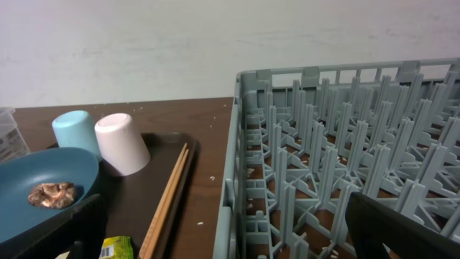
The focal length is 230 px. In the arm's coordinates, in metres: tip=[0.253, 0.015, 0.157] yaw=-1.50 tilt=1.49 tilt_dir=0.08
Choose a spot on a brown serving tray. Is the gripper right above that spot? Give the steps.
Brown serving tray: at (131, 193)
Spot straight below the gripper: below the picture
Gap right in the picture ~ -0.160 m
Gap up in the picture ~ 0.186 m
Picture right, in the arm's axes = (cos(yaw), sin(yaw)) = (cos(-1.50), sin(-1.50)) = (0.071, -0.997)
Picture up, in the arm's axes = (-sin(yaw), cos(yaw)) = (0.997, 0.071)
Move = gap right * picture right + gap up * picture up = -0.160 * (0.071, -0.997) + 0.186 * (0.997, 0.071) = (0.174, 0.173) m
Goal = tip + move = (0.253, 0.015) + (0.174, 0.173) = (0.427, 0.188) m
Distance to move = sqrt(0.174**2 + 0.173**2) = 0.245 m
Lined up (within 0.02 m)? 0.245 >= 0.02, so no
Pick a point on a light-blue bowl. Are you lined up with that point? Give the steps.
Light-blue bowl: at (60, 165)
Spot straight below the gripper: below the picture
Gap right in the picture ~ -0.285 m
Gap up in the picture ~ 0.228 m
Picture right, in the arm's axes = (cos(yaw), sin(yaw)) = (cos(-1.50), sin(-1.50)) = (0.071, -0.997)
Picture up, in the arm's axes = (-sin(yaw), cos(yaw)) = (0.997, 0.071)
Move = gap right * picture right + gap up * picture up = -0.285 * (0.071, -0.997) + 0.228 * (0.997, 0.071) = (0.207, 0.300) m
Goal = tip + move = (0.253, 0.015) + (0.207, 0.300) = (0.460, 0.315) m
Distance to move = sqrt(0.207**2 + 0.300**2) = 0.364 m
Lined up (within 0.02 m)? 0.364 >= 0.02, so no
